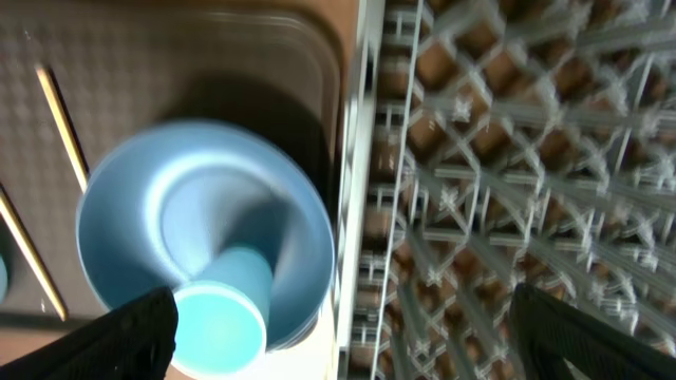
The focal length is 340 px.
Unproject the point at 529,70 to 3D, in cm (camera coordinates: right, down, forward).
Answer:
(15.3, -9.2, 26.6)

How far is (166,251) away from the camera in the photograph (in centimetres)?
31.1

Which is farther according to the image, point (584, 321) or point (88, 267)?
point (88, 267)

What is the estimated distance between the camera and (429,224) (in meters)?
0.30

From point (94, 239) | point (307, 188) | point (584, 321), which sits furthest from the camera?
point (94, 239)

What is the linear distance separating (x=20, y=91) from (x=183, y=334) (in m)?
0.24

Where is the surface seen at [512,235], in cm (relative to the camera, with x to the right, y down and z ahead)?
(15.2, 4.1, 29.2)

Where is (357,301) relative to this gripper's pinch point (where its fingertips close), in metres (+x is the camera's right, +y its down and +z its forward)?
(0.022, 0.071, 0.227)

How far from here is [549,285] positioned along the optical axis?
303mm

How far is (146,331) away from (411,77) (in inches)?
9.58

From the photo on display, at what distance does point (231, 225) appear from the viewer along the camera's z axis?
0.997 ft

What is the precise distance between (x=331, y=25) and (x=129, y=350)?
25.1cm

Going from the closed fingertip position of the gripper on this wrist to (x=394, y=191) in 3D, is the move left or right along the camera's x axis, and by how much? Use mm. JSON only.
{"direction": "right", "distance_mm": 50}

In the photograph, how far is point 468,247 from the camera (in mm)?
306

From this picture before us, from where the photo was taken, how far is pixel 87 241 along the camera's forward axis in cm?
26.6

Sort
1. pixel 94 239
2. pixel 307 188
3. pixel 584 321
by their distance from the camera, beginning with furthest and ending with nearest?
1. pixel 94 239
2. pixel 307 188
3. pixel 584 321

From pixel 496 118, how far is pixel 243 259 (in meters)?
0.24

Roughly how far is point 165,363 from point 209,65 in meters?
0.24

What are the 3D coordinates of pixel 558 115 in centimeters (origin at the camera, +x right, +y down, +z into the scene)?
(17.8, -5.8, 27.0)

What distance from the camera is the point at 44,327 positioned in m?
0.34

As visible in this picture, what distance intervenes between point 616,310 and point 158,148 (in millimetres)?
415

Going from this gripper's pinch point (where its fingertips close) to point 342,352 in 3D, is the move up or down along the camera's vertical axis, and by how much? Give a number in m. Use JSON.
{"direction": "down", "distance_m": 0.074}

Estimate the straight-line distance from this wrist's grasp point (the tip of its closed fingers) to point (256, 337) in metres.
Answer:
0.17

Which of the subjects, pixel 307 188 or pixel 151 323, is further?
pixel 307 188

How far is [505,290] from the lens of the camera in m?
0.32

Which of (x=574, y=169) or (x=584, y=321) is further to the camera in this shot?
(x=574, y=169)

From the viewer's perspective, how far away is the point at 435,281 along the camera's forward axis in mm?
316
